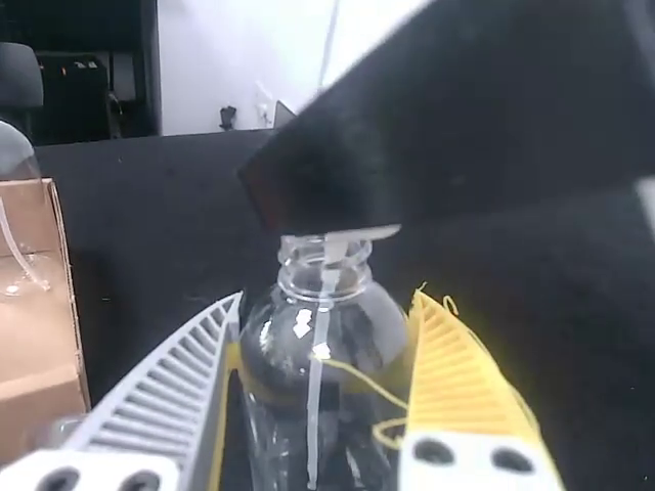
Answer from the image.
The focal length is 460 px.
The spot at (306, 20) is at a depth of 1.20 m.
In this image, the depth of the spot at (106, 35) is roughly 1.43 m.
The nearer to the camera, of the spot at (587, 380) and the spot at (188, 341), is the spot at (188, 341).
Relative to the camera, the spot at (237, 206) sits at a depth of 0.42 m.
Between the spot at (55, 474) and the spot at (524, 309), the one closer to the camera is the spot at (55, 474).
